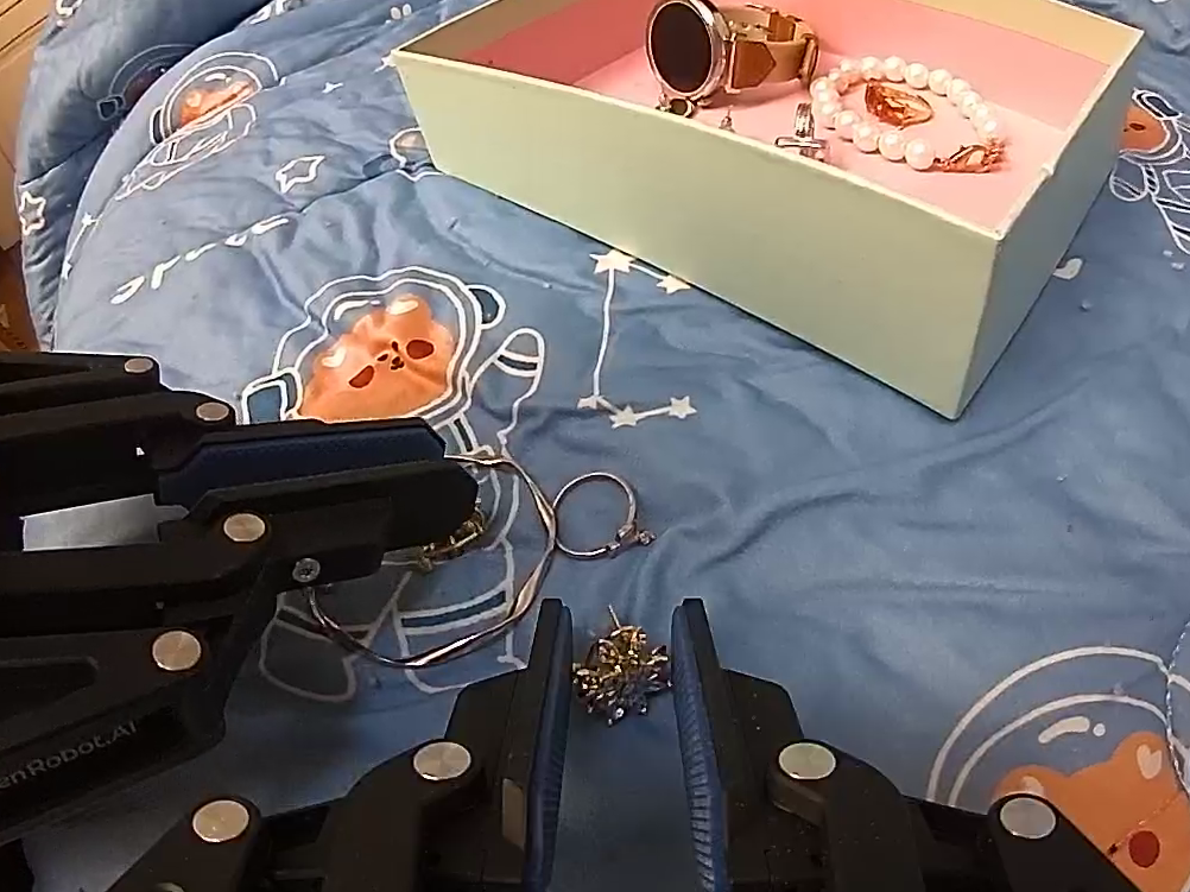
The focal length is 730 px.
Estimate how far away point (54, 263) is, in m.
0.351
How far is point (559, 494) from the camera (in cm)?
15.2
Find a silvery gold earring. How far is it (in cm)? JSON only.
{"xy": [615, 675], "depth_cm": 12.5}
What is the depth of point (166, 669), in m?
0.078
